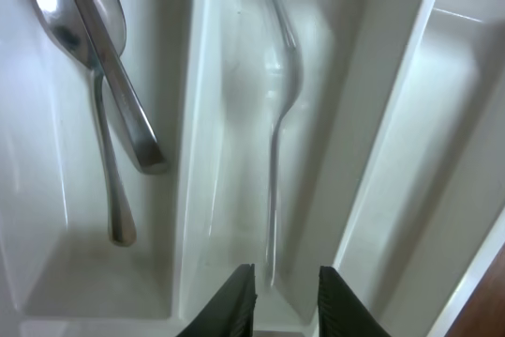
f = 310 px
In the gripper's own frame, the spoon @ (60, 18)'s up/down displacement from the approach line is seventy-seven millimetres up.
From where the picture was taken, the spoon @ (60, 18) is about one hundred sixty-three millimetres away.
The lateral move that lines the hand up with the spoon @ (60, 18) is one hundred twenty-two millimetres to the left.
